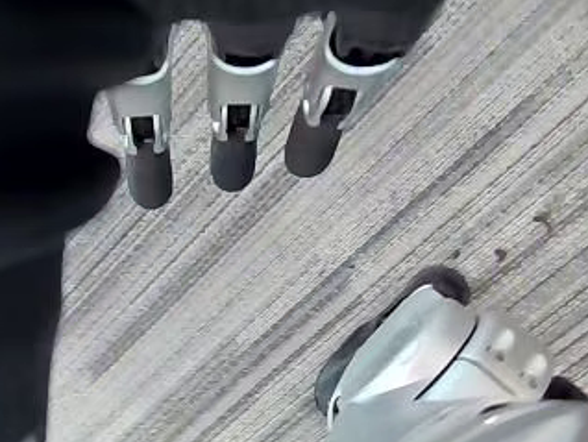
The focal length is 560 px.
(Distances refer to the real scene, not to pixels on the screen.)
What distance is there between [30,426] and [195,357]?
581mm

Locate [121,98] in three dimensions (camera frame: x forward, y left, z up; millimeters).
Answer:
(125, 38, 28)

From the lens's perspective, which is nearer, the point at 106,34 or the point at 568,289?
the point at 106,34

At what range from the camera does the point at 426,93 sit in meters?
0.613

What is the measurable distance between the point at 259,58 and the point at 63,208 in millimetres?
125

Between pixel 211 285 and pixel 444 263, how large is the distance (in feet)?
0.770

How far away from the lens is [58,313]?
0.061 m

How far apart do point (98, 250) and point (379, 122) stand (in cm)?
34.1

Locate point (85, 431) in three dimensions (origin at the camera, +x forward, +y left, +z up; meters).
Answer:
(0.629, 0.248, -0.254)

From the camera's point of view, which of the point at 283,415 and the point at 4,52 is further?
the point at 283,415

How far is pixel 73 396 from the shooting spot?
638 millimetres

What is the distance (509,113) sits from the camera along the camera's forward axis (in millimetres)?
598

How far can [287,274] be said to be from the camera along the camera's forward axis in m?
0.611

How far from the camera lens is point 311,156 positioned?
0.733 feet

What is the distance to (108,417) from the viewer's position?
0.626 m

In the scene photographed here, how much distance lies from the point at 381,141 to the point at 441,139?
5.3cm

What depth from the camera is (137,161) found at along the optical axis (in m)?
0.173

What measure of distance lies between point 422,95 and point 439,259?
16.1 centimetres

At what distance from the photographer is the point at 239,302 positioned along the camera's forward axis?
61.6cm

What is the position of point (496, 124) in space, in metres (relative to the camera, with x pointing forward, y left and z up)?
(0.598, -0.181, 0.086)
